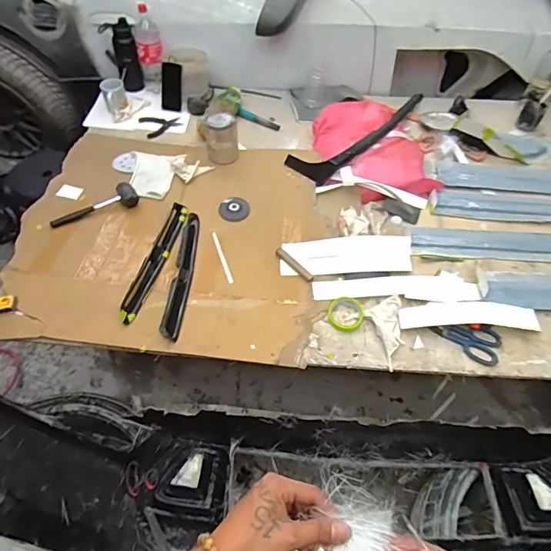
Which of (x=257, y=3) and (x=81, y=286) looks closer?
(x=81, y=286)

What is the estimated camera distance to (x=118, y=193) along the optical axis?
1.32 m

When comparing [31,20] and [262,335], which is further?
[31,20]

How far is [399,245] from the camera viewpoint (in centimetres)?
124.3

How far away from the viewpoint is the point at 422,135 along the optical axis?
157.8 centimetres

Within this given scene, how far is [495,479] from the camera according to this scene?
3.701 ft

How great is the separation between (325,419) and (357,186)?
2.312 ft

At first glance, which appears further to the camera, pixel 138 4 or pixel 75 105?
pixel 75 105

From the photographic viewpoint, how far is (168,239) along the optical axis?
1.24 meters

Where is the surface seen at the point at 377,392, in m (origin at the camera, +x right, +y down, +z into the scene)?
(0.360, 0.412, 1.554)

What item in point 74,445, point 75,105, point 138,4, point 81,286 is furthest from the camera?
point 75,105

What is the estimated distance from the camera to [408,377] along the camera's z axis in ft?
5.27

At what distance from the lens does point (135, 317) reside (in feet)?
3.55

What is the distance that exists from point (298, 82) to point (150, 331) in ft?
3.89

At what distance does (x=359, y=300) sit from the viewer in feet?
3.79

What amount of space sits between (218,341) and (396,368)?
1.426 feet

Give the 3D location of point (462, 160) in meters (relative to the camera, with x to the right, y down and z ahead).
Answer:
(0.629, -0.387, 1.483)

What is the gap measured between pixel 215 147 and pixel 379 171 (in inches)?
20.61

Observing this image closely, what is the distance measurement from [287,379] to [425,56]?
144.3cm

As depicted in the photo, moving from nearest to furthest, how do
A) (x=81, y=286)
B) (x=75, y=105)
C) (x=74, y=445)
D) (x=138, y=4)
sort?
(x=74, y=445), (x=81, y=286), (x=138, y=4), (x=75, y=105)

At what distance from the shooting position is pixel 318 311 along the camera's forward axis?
1.13 m

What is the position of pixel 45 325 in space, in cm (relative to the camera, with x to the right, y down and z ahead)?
(-54.7, 12.0, 104.5)

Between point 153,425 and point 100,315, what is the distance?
33.4 cm
